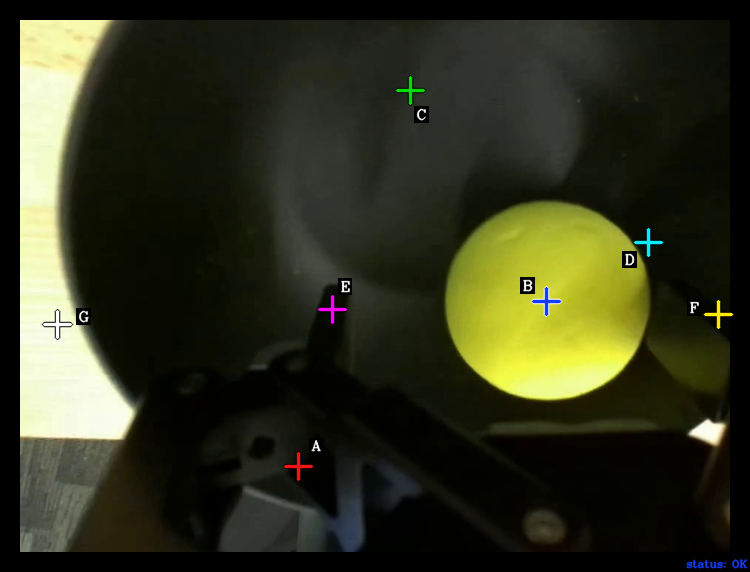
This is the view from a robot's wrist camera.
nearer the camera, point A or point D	point A
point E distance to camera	0.14 metres
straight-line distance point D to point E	0.11 metres
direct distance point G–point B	0.18 metres
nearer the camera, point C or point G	point C
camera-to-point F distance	0.13 metres
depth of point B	0.14 metres
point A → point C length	0.11 metres
